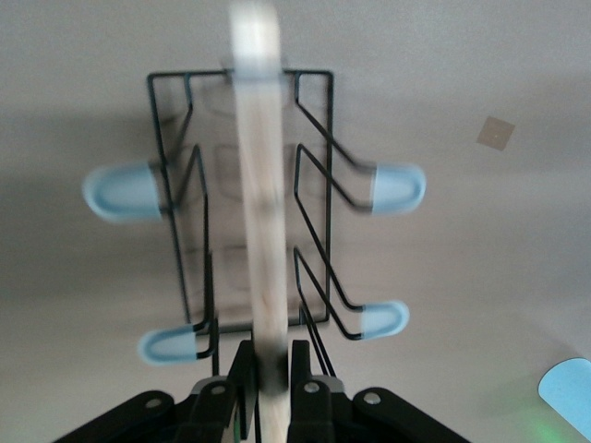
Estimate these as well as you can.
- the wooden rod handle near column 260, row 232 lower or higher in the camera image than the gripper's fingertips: Higher
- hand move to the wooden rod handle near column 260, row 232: Left by 0.3cm, up by 6.3cm and back by 3.4cm
